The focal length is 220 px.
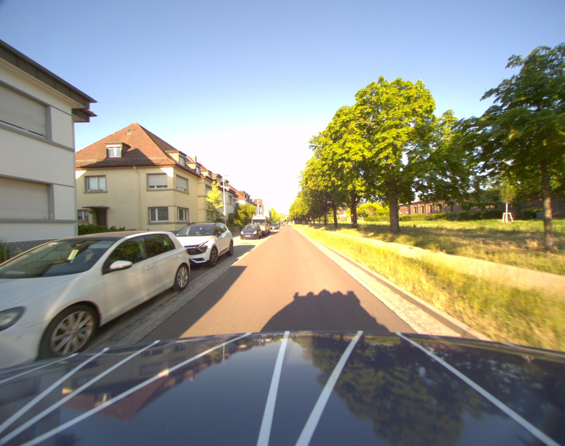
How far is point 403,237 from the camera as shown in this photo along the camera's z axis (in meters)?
12.1

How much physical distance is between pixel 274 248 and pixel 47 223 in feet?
33.5

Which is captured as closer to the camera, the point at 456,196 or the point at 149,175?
the point at 456,196

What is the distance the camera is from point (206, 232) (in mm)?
8605

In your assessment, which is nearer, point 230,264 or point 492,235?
point 230,264

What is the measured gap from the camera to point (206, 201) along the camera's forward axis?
2525cm

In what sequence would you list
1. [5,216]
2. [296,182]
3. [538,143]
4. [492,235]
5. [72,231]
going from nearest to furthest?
1. [538,143]
2. [5,216]
3. [72,231]
4. [492,235]
5. [296,182]

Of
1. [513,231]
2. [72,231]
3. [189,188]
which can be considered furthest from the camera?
[189,188]

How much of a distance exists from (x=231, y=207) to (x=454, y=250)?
107 ft

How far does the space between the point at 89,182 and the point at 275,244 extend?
18096 mm

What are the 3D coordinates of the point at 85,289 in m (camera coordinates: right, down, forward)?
(-2.63, 0.88, 2.94)

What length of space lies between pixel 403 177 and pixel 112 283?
13.9m

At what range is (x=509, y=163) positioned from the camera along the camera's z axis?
305 inches

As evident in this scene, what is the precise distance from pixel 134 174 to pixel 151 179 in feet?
5.03

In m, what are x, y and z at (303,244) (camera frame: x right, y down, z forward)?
(1.39, 1.43, 14.47)

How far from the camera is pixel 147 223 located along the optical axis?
64.5ft

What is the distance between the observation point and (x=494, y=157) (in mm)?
7504

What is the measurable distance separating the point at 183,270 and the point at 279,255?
5.62 meters

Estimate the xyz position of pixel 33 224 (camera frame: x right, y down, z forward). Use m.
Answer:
(-8.87, 0.04, 7.93)

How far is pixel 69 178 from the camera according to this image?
932cm

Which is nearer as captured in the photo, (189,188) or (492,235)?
(492,235)

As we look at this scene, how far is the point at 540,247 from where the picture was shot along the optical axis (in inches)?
259

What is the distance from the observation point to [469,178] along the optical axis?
12689 millimetres
